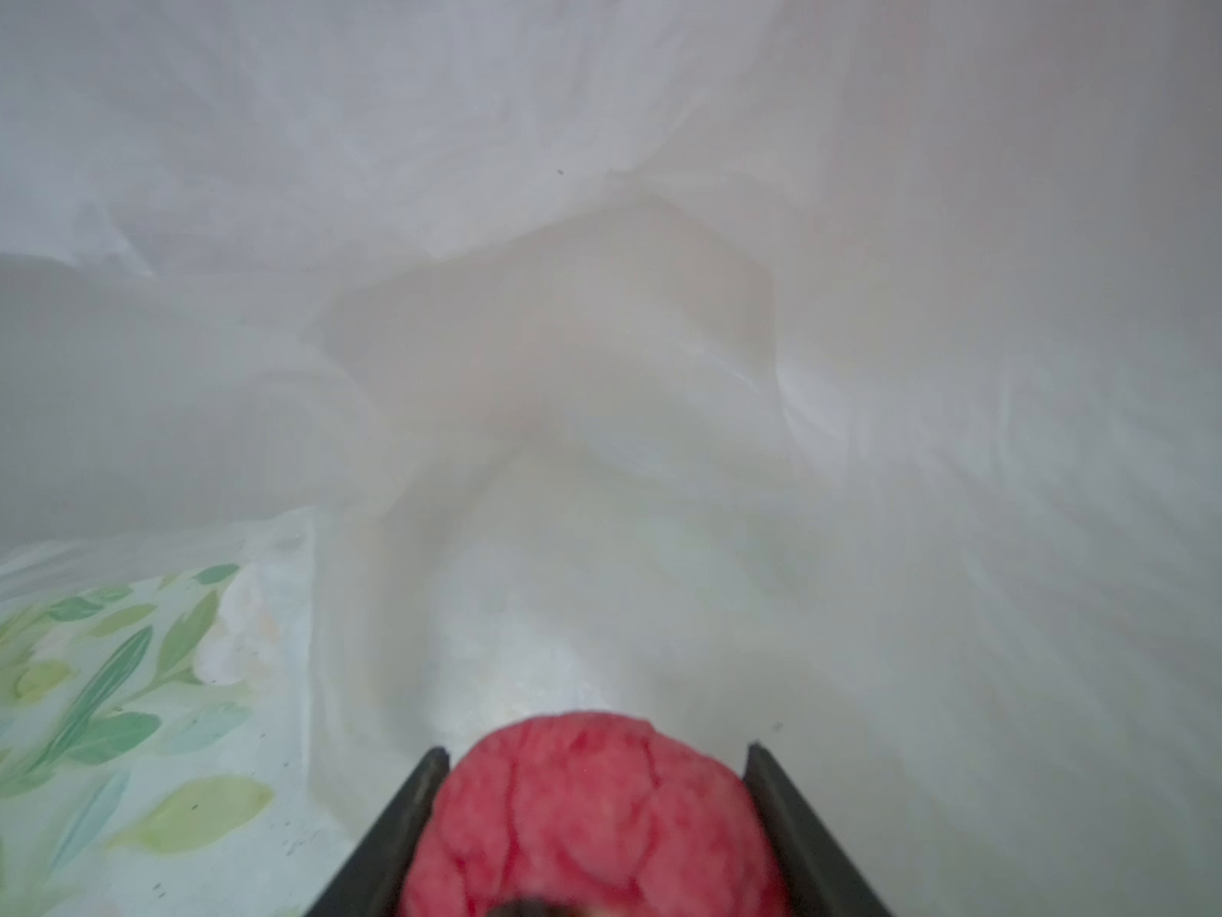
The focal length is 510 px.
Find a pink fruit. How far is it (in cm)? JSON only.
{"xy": [589, 816], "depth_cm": 6.6}
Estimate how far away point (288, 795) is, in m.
0.192
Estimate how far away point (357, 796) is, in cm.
18.6
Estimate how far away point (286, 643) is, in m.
0.244
